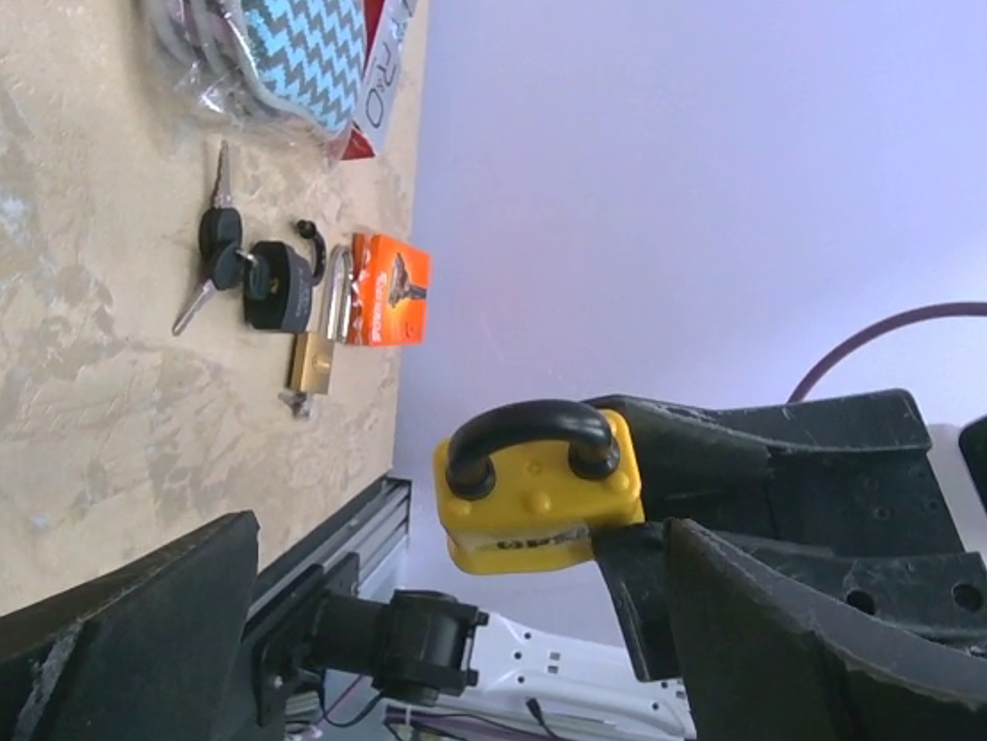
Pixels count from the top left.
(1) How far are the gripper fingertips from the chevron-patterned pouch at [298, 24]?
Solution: Measured at the fingertips, my distance to the chevron-patterned pouch at [298, 24] is 30.8 cm.
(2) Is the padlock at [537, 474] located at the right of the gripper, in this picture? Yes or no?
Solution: Yes.
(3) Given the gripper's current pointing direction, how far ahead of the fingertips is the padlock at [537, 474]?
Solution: Along the tool axis, the padlock at [537, 474] sits beyond the tool tip by 1.4 cm.
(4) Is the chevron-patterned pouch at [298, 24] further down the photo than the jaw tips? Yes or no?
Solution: No.
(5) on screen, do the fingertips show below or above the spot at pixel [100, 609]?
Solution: The fingertips appear above the spot at pixel [100, 609] in the picture.
